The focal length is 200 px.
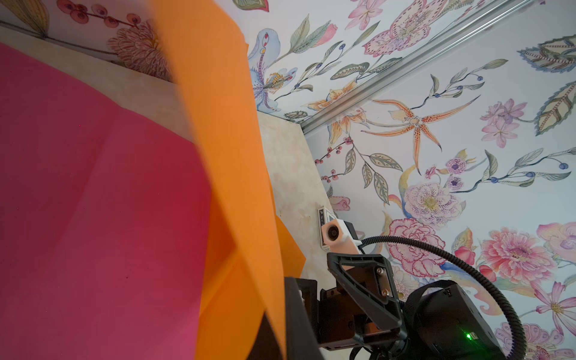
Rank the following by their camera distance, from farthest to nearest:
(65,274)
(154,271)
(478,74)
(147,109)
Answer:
(478,74) > (147,109) > (154,271) > (65,274)

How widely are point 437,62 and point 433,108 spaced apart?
0.10m

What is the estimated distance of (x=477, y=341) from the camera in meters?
0.19

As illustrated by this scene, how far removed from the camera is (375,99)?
0.57 meters

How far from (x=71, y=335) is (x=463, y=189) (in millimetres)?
681

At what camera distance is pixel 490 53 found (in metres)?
0.45

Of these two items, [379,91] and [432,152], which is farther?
[379,91]

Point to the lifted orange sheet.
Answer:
[218, 131]

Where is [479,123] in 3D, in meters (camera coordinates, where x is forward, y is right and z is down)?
(0.470, 0.454, -0.114)

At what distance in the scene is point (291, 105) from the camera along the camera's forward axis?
501mm

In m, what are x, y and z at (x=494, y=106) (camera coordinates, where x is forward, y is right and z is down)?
(0.456, 0.475, -0.148)

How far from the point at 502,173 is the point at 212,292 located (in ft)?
2.08

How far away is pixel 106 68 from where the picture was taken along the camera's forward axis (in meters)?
0.20

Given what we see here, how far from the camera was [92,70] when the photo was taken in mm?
191

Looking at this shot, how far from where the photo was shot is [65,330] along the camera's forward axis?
0.12m

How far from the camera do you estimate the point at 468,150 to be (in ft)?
1.59

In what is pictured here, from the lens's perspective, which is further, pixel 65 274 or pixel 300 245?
pixel 300 245

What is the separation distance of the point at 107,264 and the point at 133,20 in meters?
0.20
